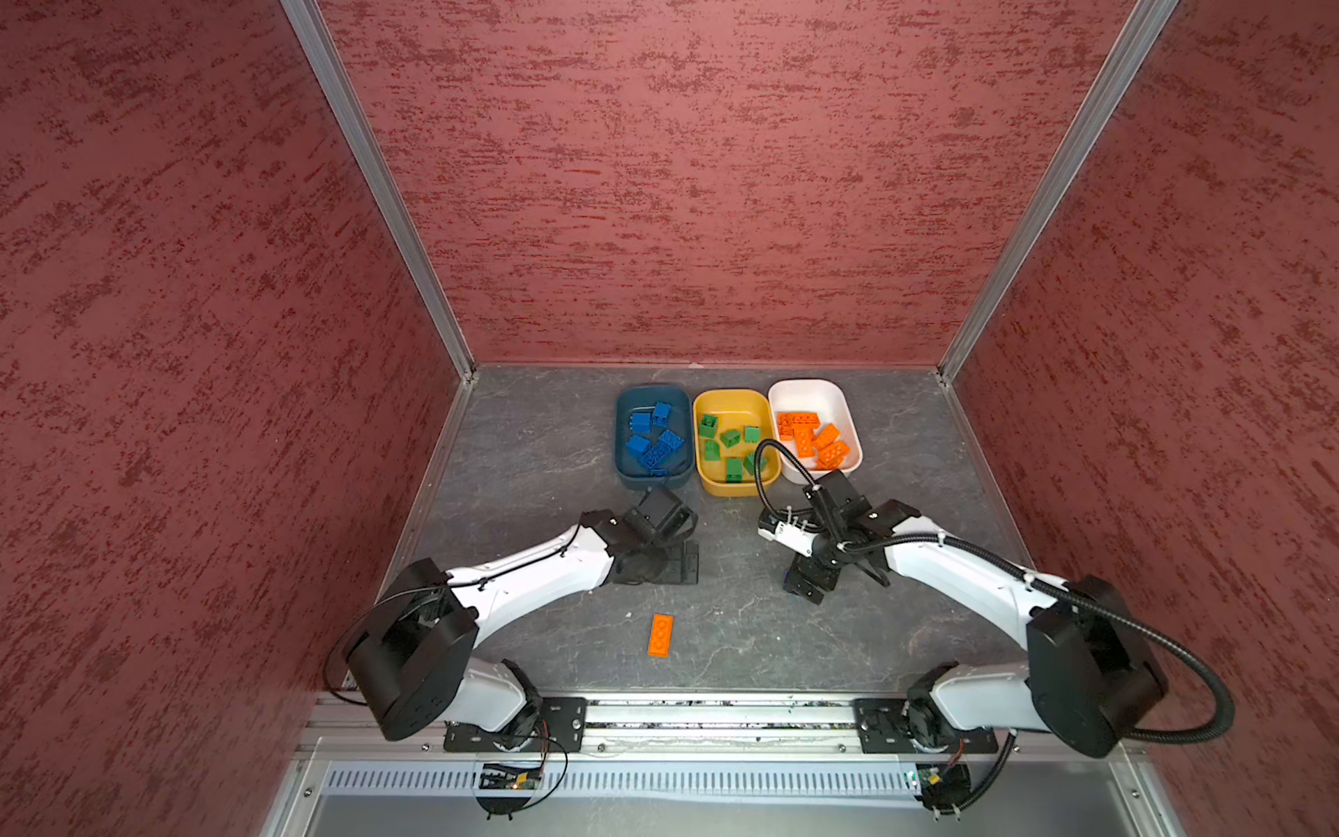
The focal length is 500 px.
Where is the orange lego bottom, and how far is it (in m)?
(661, 629), 0.844 m
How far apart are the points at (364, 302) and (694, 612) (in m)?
0.790
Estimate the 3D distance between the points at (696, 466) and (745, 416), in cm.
20.6
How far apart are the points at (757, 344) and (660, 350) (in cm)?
23.5
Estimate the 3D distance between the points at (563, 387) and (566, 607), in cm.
52.3
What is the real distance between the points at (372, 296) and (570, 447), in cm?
46.2
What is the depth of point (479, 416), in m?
1.151
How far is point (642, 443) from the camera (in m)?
1.055
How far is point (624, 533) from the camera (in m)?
0.621
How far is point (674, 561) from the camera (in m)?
0.776
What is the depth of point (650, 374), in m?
1.228
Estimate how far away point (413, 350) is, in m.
1.053
